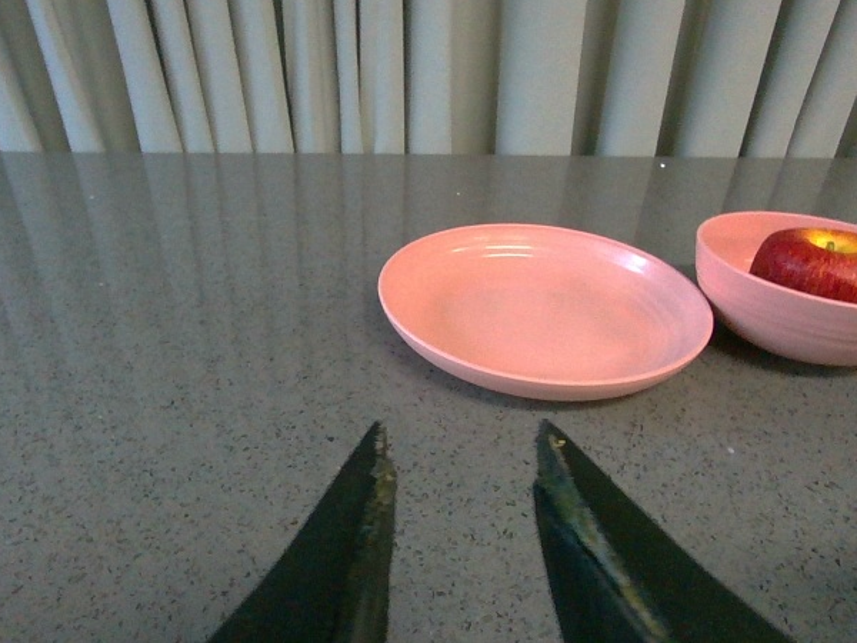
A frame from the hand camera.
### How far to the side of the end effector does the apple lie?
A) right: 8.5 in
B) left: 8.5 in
A)

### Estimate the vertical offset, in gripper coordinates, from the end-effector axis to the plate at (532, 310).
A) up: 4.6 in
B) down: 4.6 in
B)

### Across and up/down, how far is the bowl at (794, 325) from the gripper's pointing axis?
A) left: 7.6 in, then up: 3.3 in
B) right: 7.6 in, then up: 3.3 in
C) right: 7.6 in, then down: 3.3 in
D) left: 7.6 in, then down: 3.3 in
C)

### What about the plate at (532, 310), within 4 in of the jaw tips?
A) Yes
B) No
B)

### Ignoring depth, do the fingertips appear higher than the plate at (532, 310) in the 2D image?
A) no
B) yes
A)

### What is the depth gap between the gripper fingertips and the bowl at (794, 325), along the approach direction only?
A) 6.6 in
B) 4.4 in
A)

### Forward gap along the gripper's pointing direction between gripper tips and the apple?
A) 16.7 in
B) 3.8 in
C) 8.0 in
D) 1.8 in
C)

